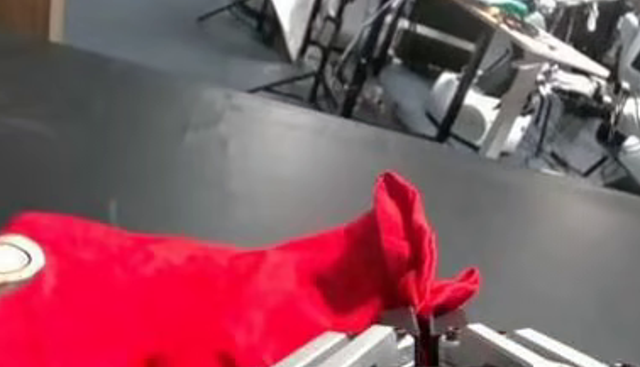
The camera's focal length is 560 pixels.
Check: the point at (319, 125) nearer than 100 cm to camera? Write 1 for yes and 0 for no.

1

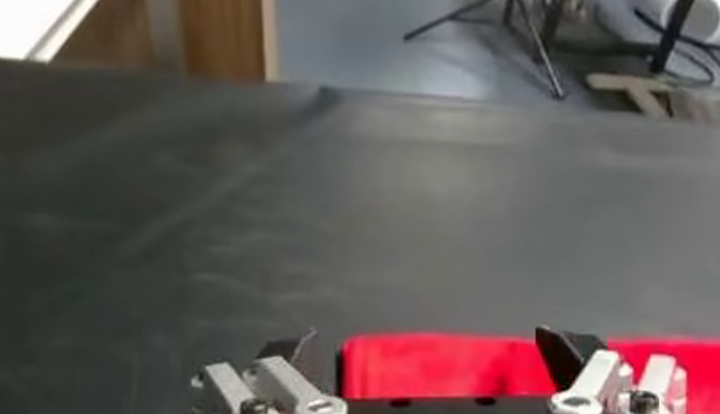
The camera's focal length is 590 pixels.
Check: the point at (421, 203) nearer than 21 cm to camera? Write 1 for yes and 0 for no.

0

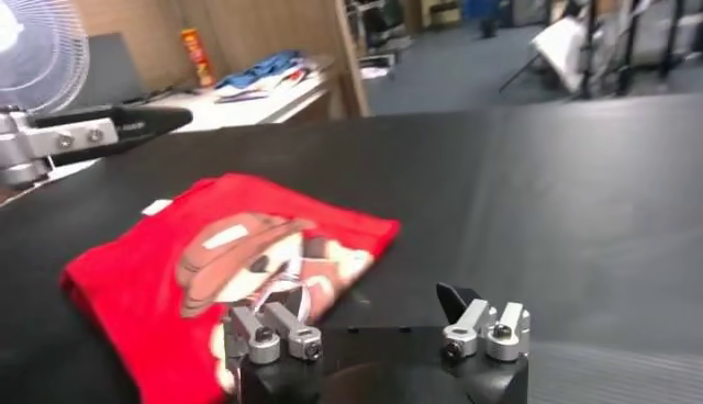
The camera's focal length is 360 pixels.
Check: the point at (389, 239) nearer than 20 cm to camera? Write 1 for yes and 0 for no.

0

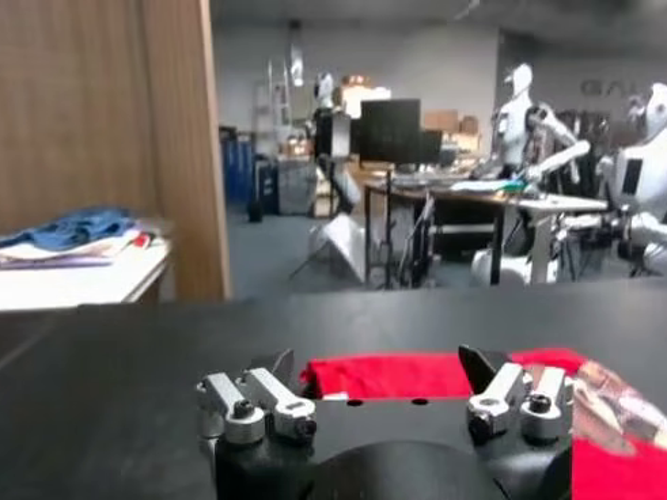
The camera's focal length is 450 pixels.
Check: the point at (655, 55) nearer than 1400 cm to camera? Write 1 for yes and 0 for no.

1

